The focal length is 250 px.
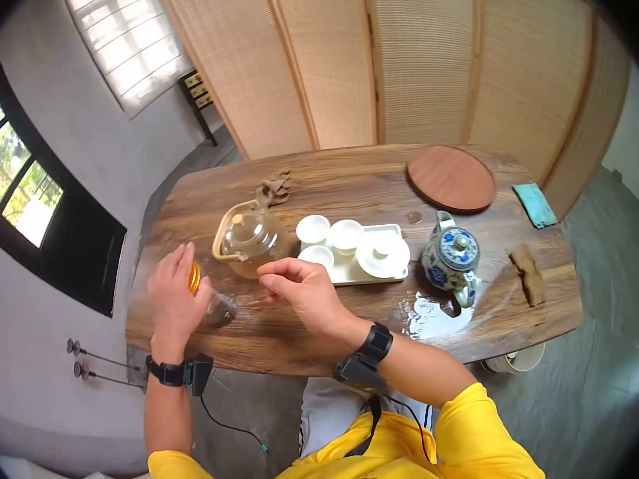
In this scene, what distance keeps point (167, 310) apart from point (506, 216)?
0.72m

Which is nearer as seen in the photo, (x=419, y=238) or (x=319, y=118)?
(x=419, y=238)

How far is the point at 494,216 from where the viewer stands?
19.07 inches

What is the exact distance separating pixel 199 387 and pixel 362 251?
1.181 feet

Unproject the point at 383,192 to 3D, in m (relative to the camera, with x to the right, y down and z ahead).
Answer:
(0.156, -0.116, 0.580)

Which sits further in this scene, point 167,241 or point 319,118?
point 319,118

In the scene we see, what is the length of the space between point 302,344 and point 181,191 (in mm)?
622

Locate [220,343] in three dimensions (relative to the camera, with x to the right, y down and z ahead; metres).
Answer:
(-0.198, 0.208, 0.434)

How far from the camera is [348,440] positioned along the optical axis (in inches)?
14.65

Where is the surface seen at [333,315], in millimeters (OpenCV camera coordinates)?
(17, 94, 295)

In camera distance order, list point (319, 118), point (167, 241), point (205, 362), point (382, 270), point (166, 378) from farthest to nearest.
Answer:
point (319, 118), point (167, 241), point (382, 270), point (205, 362), point (166, 378)

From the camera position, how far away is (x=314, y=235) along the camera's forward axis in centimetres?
47.4

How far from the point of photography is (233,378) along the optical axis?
101.8 centimetres

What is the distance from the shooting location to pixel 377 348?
0.933 feet

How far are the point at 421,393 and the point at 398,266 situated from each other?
0.22m

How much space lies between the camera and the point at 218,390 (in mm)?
1005

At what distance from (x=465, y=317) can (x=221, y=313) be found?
1.608 ft

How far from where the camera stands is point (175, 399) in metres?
0.26

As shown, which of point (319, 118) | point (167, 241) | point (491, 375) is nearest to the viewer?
point (167, 241)

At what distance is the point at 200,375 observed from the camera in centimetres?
29.9

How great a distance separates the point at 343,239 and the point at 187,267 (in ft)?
0.91

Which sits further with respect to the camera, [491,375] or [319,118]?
[319,118]

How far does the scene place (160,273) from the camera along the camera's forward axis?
1.070 ft
